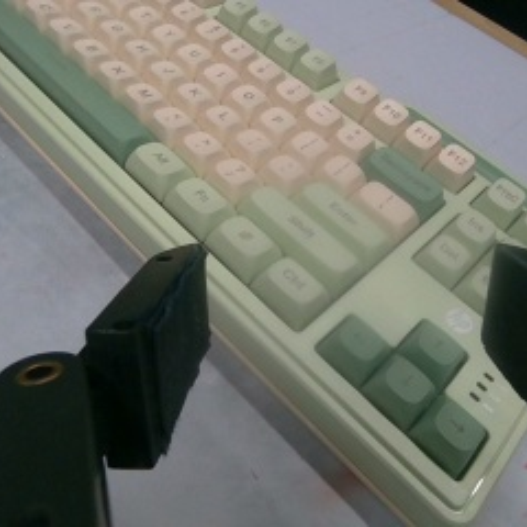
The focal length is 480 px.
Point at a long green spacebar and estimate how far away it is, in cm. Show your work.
Location: (102, 115)
Endpoints: (43, 91), (72, 61)
Span in pixels = √((72 − 43)² + (91 − 61)²) = 42 px
Real span ≈ 1.8 cm
Depth = focal length × real span ÷ span in pixels = 480 × 1.8 ÷ 42 = 20.6 cm
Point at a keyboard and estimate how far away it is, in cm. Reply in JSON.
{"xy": [233, 148], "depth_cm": 19.6}
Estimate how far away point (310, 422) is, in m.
0.15
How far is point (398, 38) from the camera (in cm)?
36.9
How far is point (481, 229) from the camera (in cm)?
19.0
